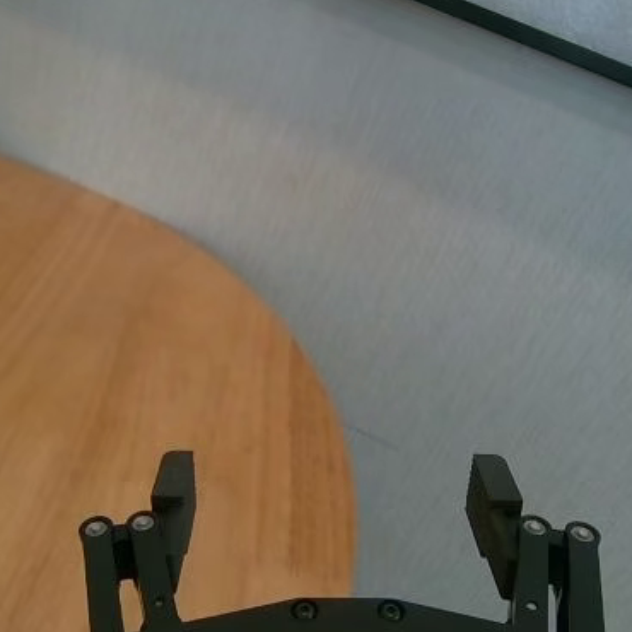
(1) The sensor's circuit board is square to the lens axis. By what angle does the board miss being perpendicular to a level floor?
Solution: 28°
